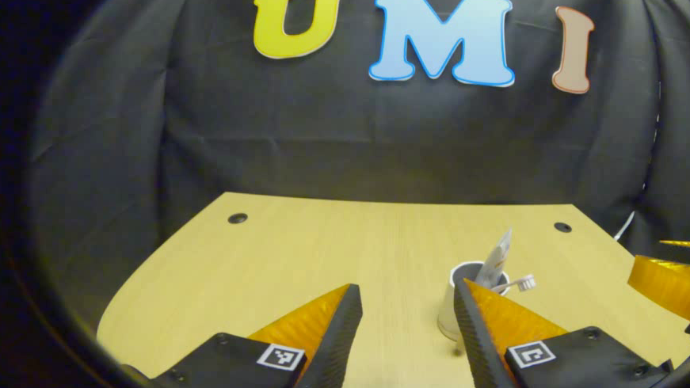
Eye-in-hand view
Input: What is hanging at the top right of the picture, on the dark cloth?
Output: A letter I cutout
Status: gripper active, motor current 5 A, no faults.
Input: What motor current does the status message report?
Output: The reported motor current is 5 A.
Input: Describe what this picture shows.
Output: A gripper with black and orange fingers reaches over a light wooden table holding a cup with a toothbrush and a tube in it, in front of a dark curtain with big colorful letters.
Input: I'm trying to figure out if point (582,203) or point (517,89) is closer to the camera. Which?
Output: point (517,89)
Input: How far into the scene is point (220,76), counting from the camera, in millimetres? Digits only.
Output: 540
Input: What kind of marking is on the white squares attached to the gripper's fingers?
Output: They have black-and-white square marker patterns, like small printed codes.
